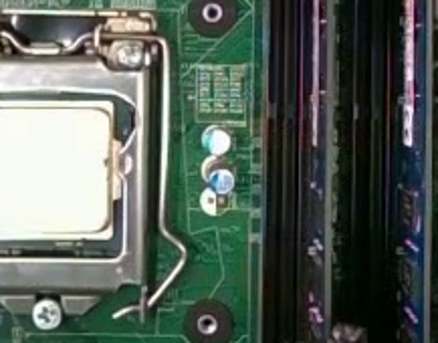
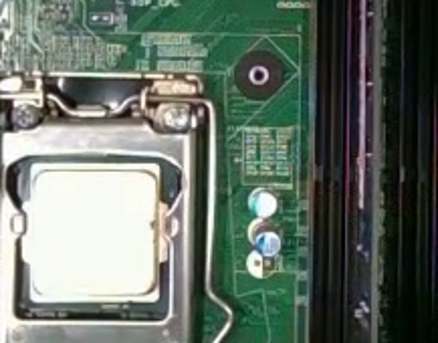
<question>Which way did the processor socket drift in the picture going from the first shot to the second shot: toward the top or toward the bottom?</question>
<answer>toward the bottom</answer>
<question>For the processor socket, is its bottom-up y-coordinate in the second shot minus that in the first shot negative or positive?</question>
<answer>negative</answer>
